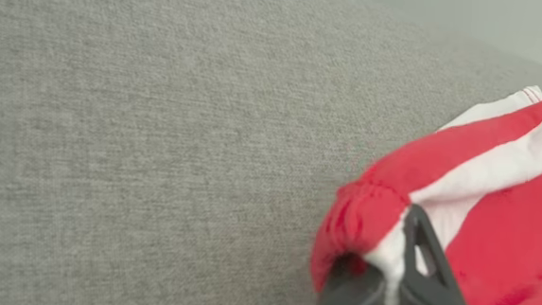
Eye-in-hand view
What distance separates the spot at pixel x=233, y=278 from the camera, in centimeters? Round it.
approx. 14cm
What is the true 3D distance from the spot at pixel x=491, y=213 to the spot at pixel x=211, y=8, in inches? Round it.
approx. 6in
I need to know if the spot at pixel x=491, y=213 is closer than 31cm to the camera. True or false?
true
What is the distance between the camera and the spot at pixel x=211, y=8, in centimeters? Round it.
approx. 22cm
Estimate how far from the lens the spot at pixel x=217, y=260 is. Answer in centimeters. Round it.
approx. 15cm
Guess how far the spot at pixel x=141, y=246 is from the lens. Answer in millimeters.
approx. 139mm
